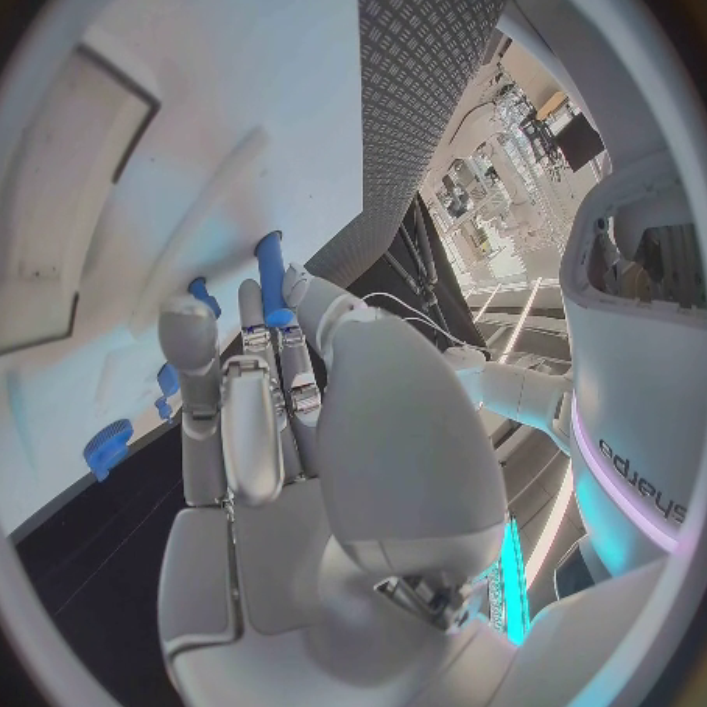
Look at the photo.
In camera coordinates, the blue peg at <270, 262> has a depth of 4.5 in.
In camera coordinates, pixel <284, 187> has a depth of 3.8 in.
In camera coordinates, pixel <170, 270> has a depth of 2.7 in.
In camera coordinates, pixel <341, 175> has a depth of 5.0 in.
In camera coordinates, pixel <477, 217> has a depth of 108.1 in.
